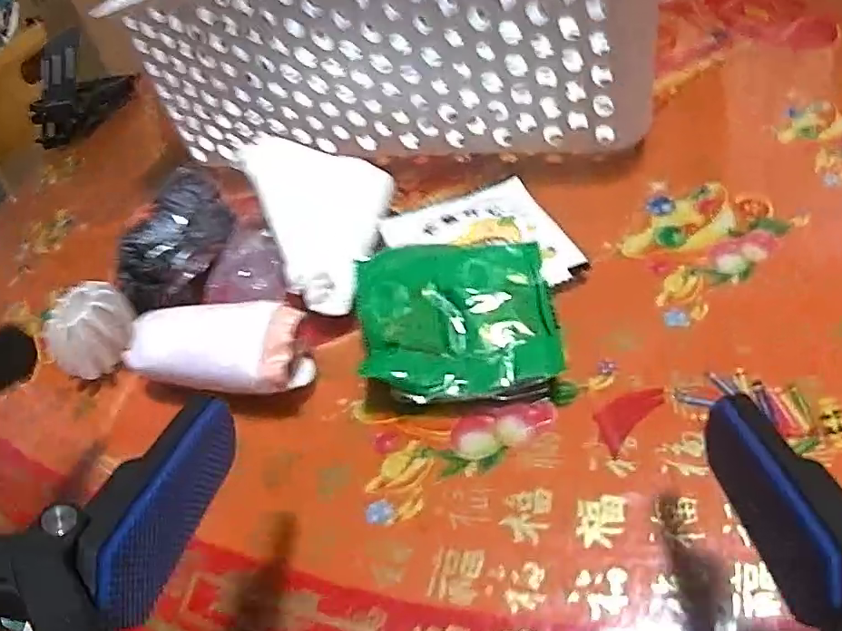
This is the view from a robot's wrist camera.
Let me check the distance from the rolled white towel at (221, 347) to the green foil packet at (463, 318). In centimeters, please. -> Approximately 8.4 cm
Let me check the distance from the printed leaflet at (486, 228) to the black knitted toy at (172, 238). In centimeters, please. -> Approximately 13.6 cm
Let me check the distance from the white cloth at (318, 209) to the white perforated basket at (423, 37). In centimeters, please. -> Approximately 8.3 cm
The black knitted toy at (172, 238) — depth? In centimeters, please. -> Approximately 21.7 cm
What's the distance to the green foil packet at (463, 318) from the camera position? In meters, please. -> Approximately 0.185 m
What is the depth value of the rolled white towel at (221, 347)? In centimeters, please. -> Approximately 17.4 cm
